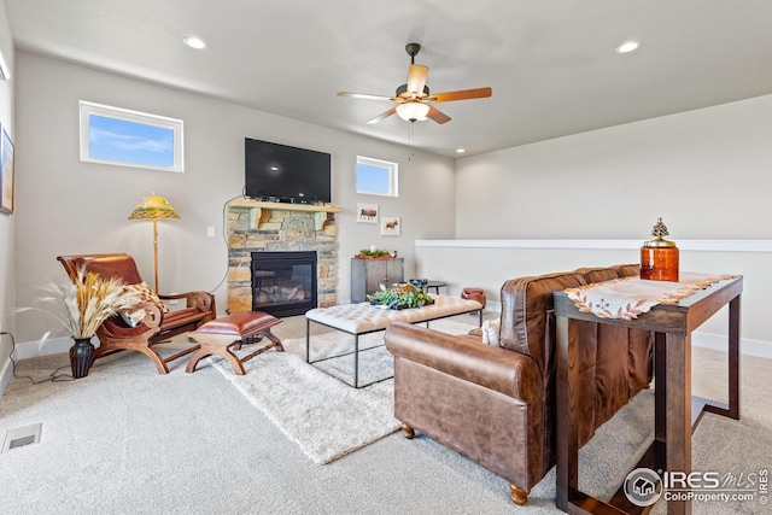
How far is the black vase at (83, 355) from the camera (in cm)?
280.9
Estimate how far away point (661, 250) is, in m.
1.675
